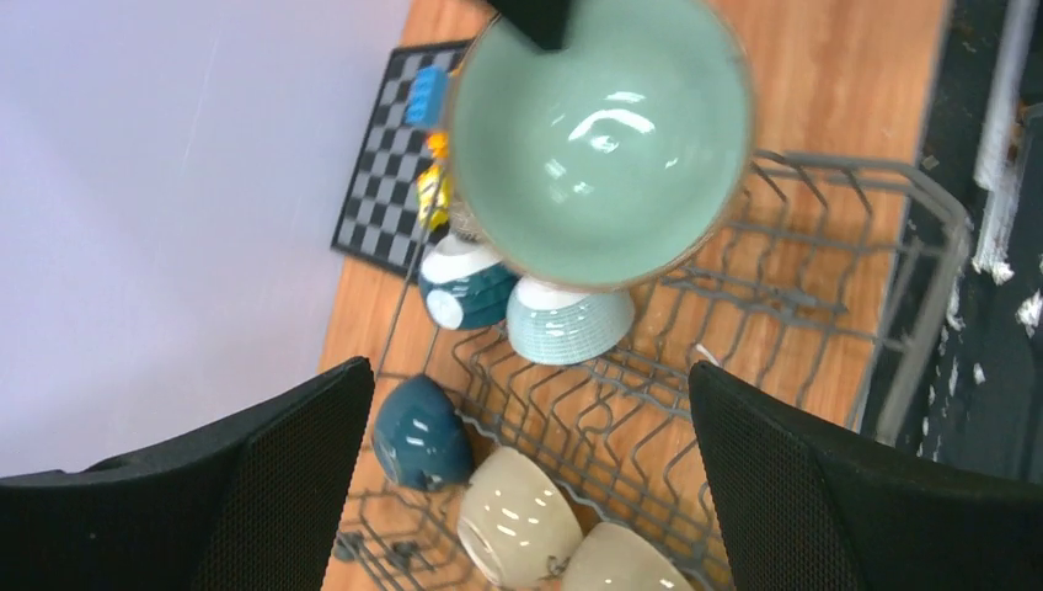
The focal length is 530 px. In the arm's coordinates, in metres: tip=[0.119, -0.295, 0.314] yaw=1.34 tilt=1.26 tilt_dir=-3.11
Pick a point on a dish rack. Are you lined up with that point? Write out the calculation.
Dish rack: at (769, 307)
Spot straight below the gripper: (798, 428)
Gap right in the picture: about -0.007 m
Gap up in the picture: about 0.087 m
Picture right, in the arm's axes = (cos(yaw), sin(yaw)) = (cos(1.34), sin(1.34)) = (0.229, 0.973)
Picture up, in the arm's axes = (-sin(yaw), cos(yaw)) = (-0.973, 0.229)
Move = gap right * picture right + gap up * picture up = -0.007 * (0.229, 0.973) + 0.087 * (-0.973, 0.229) = (-0.086, 0.013) m
Target = tip + move = (0.119, -0.295) + (-0.086, 0.013) = (0.033, -0.282) m
Length of the move = sqrt((-0.086)^2 + 0.013^2) = 0.087 m
Lined up (within 0.02 m)? 0.087 >= 0.02, so no
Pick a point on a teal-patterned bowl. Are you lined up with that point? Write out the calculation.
Teal-patterned bowl: at (566, 325)
Spot straight below the gripper: (798, 428)
Gap right in the picture: about -0.137 m
Gap up in the picture: about 0.078 m
Picture right, in the arm's axes = (cos(yaw), sin(yaw)) = (cos(1.34), sin(1.34)) = (0.229, 0.973)
Picture up, in the arm's axes = (-sin(yaw), cos(yaw)) = (-0.973, 0.229)
Move = gap right * picture right + gap up * picture up = -0.137 * (0.229, 0.973) + 0.078 * (-0.973, 0.229) = (-0.107, -0.115) m
Target = tip + move = (0.119, -0.295) + (-0.107, -0.115) = (0.012, -0.410) m
Length of the move = sqrt((-0.107)^2 + (-0.115)^2) = 0.157 m
Lined up (within 0.02 m)? 0.157 >= 0.02, so no
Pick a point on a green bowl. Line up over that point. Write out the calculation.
Green bowl: at (603, 128)
Spot straight below the gripper: (798, 428)
Gap right in the picture: about -0.008 m
Gap up in the picture: about 0.114 m
Picture right, in the arm's axes = (cos(yaw), sin(yaw)) = (cos(1.34), sin(1.34)) = (0.229, 0.973)
Picture up, in the arm's axes = (-sin(yaw), cos(yaw)) = (-0.973, 0.229)
Move = gap right * picture right + gap up * picture up = -0.008 * (0.229, 0.973) + 0.114 * (-0.973, 0.229) = (-0.113, 0.018) m
Target = tip + move = (0.119, -0.295) + (-0.113, 0.018) = (0.006, -0.277) m
Length of the move = sqrt((-0.113)^2 + 0.018^2) = 0.114 m
Lined up already (within 0.02 m)? 0.114 >= 0.02, so no
